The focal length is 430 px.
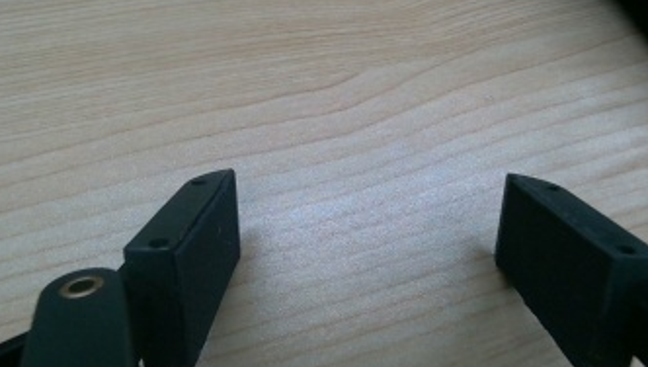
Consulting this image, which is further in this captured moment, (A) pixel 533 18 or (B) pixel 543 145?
(A) pixel 533 18

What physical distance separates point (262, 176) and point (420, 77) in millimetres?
61

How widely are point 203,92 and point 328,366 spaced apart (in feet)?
0.291

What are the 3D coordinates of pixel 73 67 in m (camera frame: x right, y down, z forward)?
(-0.082, -0.038, 0.138)

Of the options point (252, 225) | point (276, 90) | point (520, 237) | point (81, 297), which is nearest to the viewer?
point (81, 297)

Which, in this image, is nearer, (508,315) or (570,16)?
(508,315)

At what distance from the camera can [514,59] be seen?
141 millimetres

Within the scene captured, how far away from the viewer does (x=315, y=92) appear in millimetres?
134

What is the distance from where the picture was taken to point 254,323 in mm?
102

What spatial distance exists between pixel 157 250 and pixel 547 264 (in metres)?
0.067

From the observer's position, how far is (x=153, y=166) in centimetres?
12.1

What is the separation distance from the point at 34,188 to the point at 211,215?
0.071 m

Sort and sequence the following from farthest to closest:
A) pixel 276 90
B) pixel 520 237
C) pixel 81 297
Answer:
pixel 276 90 > pixel 520 237 > pixel 81 297

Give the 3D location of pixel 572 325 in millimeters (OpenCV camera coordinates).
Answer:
(42, 24, 70)

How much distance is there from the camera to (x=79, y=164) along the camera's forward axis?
0.121 metres

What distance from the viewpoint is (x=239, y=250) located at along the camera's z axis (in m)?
0.108

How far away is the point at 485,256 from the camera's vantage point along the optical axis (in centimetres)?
11.0

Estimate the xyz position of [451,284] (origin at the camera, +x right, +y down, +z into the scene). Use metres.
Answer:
(0.032, 0.025, 0.107)

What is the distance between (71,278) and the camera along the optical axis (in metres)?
0.067

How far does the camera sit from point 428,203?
117mm

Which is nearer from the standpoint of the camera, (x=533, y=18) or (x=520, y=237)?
(x=520, y=237)

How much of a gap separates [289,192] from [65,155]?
0.218ft
